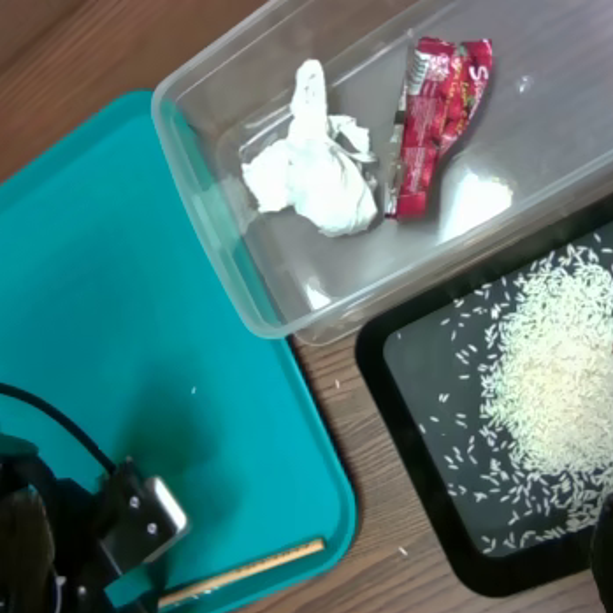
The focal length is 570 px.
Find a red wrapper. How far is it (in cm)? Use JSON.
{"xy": [450, 67], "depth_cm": 37.9}
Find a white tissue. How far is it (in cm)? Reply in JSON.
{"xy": [306, 173], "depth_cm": 39.2}
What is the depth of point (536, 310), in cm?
37.4
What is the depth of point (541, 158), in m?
0.377
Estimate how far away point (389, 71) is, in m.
0.412
